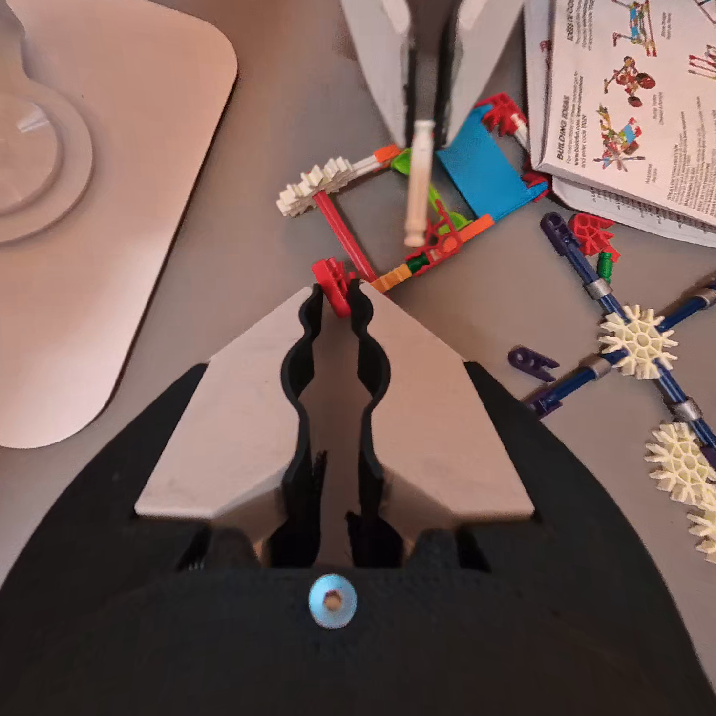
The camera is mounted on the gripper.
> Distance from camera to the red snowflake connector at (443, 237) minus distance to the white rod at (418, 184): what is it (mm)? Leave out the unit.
76
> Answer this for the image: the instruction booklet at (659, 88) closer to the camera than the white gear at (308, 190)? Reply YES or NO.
NO
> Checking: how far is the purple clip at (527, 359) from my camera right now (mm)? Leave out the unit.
197
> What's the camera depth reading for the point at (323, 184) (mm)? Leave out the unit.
175
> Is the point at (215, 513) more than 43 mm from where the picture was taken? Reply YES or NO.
YES
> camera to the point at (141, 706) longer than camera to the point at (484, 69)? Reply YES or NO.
NO
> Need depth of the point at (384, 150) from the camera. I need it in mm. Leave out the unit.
191
